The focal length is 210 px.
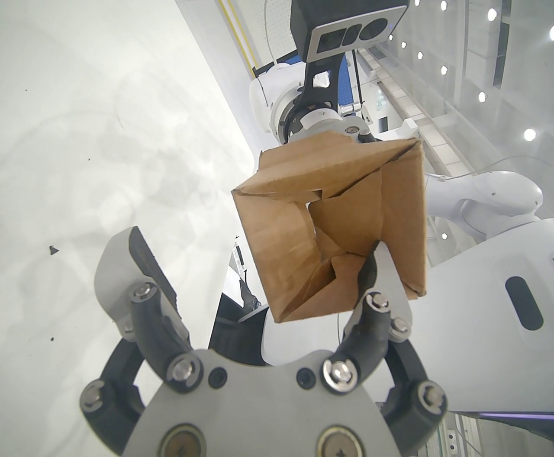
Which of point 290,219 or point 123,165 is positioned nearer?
point 290,219

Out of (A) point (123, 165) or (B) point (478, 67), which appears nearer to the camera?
(A) point (123, 165)

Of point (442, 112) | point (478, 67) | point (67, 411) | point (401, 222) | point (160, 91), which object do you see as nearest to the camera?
point (401, 222)

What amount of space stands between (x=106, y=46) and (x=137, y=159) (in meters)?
0.155

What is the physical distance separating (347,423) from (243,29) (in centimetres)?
318.5

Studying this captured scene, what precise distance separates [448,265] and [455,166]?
575.3 cm

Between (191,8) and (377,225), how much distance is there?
7.828 ft

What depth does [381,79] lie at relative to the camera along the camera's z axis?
548.4 centimetres

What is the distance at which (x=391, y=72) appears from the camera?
5.534 metres

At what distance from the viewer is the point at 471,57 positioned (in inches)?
138.66

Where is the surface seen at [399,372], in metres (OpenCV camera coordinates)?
(0.047, 0.049, 0.069)

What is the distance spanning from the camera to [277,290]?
0.114 metres

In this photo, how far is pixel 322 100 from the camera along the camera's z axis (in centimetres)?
21.0

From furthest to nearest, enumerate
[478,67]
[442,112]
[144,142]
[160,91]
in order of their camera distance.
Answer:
1. [442,112]
2. [478,67]
3. [160,91]
4. [144,142]

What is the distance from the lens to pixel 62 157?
19.6cm

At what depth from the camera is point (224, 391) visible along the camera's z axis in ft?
0.179

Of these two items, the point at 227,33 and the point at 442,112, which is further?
the point at 442,112

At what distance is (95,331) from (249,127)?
7.613ft

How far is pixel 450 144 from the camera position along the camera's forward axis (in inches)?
177.97

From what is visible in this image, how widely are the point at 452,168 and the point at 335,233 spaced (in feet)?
19.848

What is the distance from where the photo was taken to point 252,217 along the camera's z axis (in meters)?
0.101

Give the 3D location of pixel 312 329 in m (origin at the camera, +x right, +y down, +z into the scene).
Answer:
(0.098, 0.200, 0.423)

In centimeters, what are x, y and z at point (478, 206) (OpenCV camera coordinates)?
(42.4, -5.1, 38.3)
